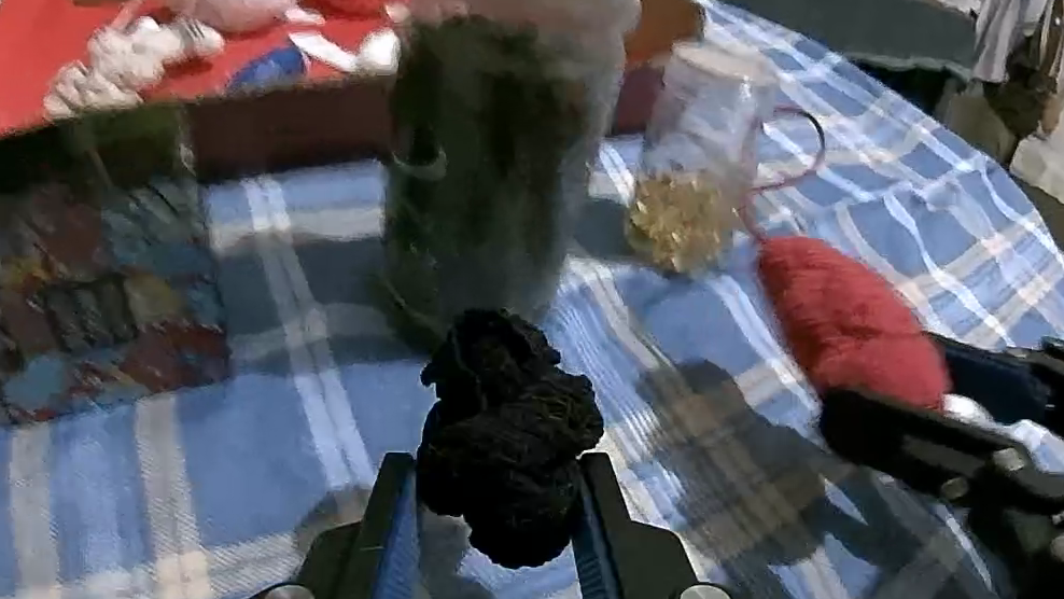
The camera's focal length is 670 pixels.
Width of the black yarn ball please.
28 mm.
